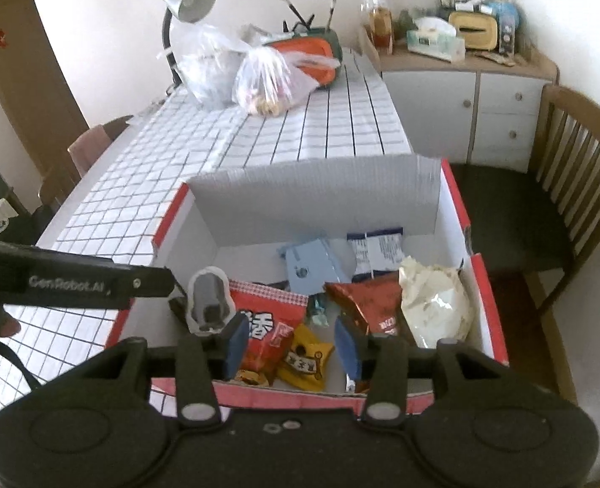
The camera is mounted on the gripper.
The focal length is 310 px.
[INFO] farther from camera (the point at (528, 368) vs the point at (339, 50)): The point at (528, 368)
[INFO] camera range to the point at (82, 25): 81 centimetres
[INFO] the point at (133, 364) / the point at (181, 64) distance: 87 centimetres
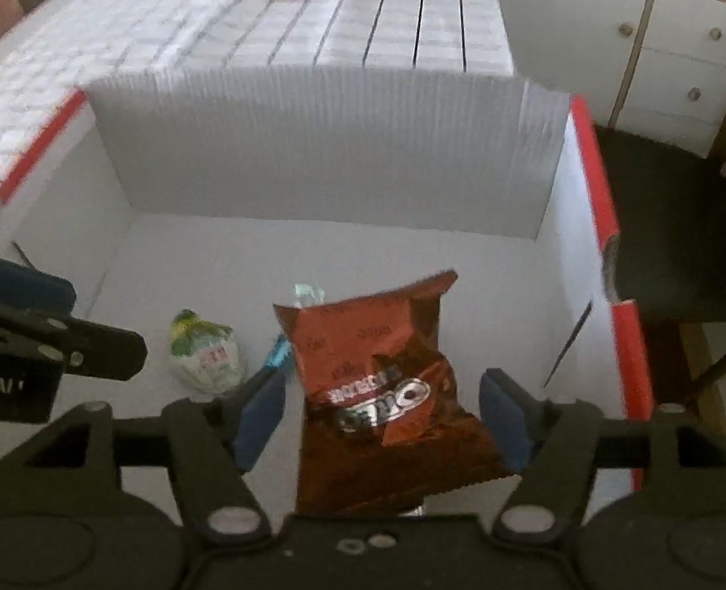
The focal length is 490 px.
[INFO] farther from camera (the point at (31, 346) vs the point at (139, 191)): The point at (139, 191)
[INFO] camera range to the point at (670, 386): 93 centimetres
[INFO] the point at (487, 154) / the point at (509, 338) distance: 10 centimetres
